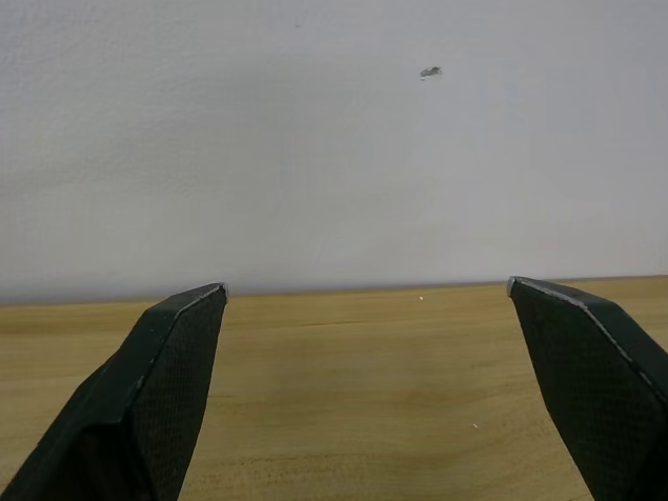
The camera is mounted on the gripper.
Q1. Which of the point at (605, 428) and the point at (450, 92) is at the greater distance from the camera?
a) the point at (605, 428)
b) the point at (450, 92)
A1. b) the point at (450, 92)

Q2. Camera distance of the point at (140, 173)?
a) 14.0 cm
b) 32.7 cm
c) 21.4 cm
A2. c) 21.4 cm

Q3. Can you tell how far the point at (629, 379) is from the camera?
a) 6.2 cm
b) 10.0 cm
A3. a) 6.2 cm

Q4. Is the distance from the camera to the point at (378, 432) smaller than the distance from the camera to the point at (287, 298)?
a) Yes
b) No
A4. a) Yes

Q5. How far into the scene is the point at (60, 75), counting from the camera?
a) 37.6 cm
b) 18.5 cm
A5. b) 18.5 cm

